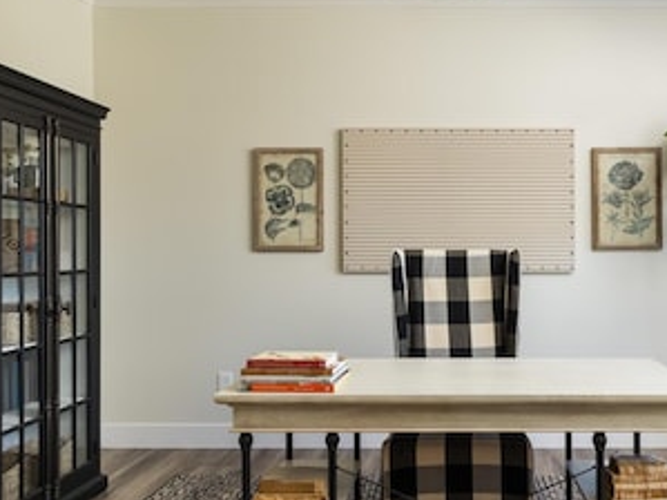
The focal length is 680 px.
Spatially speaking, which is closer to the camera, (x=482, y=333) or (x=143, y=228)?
(x=482, y=333)

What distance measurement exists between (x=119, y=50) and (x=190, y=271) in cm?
135

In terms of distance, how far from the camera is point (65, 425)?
3345mm

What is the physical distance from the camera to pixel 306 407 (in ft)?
6.57

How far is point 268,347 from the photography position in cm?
416

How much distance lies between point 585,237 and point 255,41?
2.24m

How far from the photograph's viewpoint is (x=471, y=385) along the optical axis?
2.00 meters

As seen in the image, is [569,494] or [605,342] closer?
[569,494]

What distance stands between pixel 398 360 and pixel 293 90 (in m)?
2.10

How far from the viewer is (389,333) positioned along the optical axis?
13.0 feet

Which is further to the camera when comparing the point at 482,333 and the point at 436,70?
the point at 436,70

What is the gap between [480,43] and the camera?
12.8ft

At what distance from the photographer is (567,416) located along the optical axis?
185 centimetres

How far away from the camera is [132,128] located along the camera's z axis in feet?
14.2

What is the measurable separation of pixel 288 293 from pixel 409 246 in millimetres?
760

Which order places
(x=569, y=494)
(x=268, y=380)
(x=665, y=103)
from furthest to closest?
(x=665, y=103), (x=569, y=494), (x=268, y=380)

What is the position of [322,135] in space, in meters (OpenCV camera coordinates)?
(-0.03, -0.67, 4.07)

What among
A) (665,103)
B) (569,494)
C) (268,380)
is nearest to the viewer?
(268,380)

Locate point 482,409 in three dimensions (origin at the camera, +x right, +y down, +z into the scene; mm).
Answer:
(435, 461, 1904)

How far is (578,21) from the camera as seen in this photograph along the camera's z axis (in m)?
3.79

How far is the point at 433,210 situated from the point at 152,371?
1.90 metres

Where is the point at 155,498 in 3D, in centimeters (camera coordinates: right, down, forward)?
(-80, 116, 338)

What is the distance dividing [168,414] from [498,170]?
2406 mm
